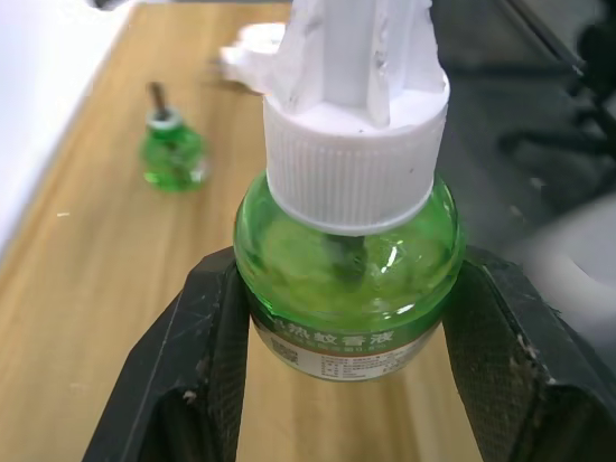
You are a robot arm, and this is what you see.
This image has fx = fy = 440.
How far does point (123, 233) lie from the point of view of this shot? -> 27 centimeters
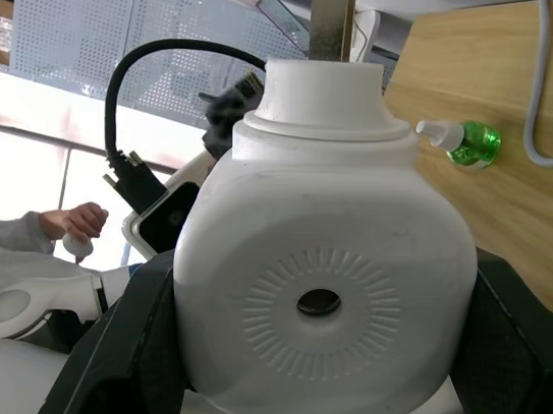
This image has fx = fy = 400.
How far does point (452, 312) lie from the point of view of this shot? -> 7 centimeters
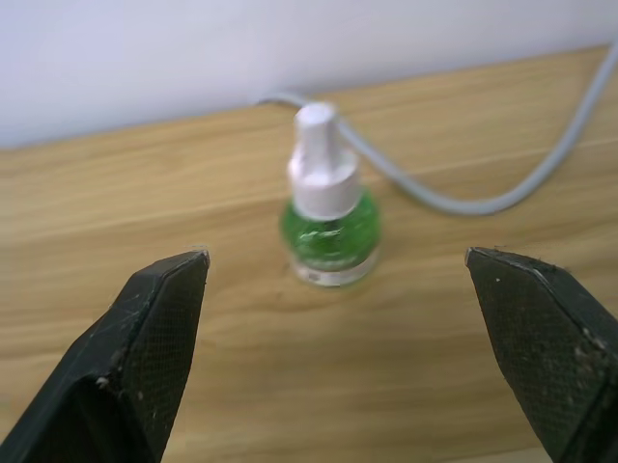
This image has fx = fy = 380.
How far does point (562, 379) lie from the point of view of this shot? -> 7 centimeters
